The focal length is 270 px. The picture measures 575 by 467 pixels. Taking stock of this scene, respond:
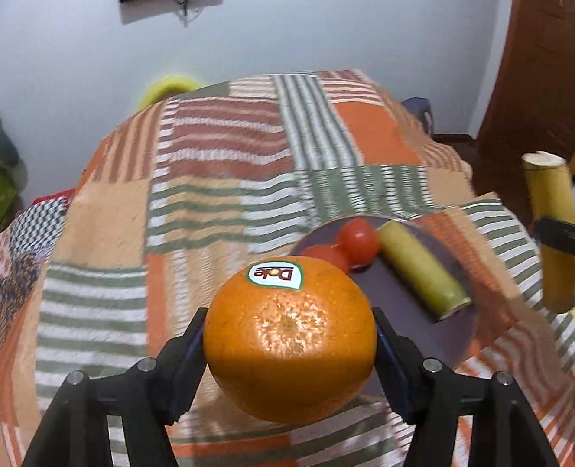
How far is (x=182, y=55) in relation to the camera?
2.825ft

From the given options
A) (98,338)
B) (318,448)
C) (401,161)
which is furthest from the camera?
(401,161)

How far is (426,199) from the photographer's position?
382 mm

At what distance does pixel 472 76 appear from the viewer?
132.3 cm

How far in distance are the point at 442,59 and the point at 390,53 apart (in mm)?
433

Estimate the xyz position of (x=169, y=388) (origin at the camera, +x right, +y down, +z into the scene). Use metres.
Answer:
(-0.035, 0.046, 0.064)

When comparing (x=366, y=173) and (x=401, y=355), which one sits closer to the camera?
(x=401, y=355)

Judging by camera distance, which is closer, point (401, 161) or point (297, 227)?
point (297, 227)

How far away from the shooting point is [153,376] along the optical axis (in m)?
0.065

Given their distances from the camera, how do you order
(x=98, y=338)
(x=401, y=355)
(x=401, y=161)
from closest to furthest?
1. (x=401, y=355)
2. (x=98, y=338)
3. (x=401, y=161)

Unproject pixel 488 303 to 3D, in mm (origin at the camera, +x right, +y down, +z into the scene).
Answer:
(216, 73, 219)

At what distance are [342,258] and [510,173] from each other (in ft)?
6.757

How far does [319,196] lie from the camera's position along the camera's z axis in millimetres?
350

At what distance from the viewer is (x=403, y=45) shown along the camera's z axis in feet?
3.558

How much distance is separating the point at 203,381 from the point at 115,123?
3.965 ft

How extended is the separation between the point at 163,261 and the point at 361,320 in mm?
237

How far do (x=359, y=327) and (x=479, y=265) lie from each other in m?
0.265

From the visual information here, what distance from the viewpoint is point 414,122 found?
0.516m

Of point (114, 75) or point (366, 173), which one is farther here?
point (114, 75)

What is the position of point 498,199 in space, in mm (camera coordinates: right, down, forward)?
(364, -63, 351)

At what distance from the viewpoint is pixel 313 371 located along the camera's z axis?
7.2cm

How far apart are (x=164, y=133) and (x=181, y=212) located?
0.147 metres

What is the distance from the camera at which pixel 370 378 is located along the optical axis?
0.180 meters
